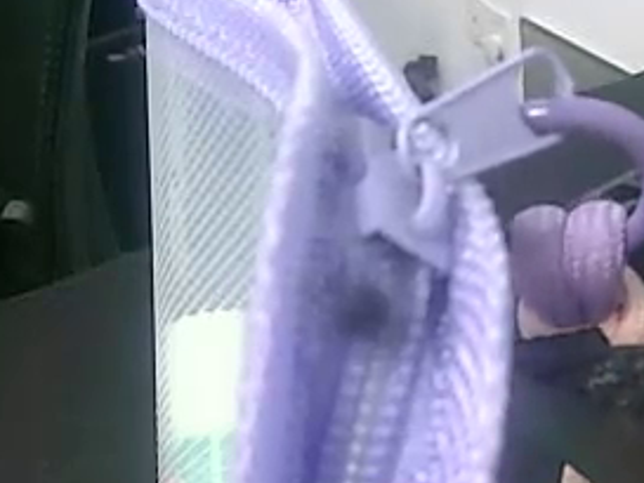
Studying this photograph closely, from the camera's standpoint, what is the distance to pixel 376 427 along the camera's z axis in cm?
10.1

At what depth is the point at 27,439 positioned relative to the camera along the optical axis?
0.425 metres

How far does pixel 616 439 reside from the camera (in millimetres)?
124

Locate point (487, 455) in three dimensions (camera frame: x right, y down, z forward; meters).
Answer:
(0.015, 0.019, 0.094)

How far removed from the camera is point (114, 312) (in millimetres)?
484

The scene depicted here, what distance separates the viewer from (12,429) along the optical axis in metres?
0.432

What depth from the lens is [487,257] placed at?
10.2 cm

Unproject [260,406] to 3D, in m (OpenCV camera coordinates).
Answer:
(-0.006, 0.015, 0.096)

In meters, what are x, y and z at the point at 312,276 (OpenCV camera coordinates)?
(-0.001, 0.003, 0.102)

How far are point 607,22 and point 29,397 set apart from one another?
908 mm

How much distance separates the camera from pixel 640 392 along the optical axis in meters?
0.126

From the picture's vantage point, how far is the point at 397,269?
0.340ft

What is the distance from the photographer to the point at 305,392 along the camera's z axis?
100 millimetres
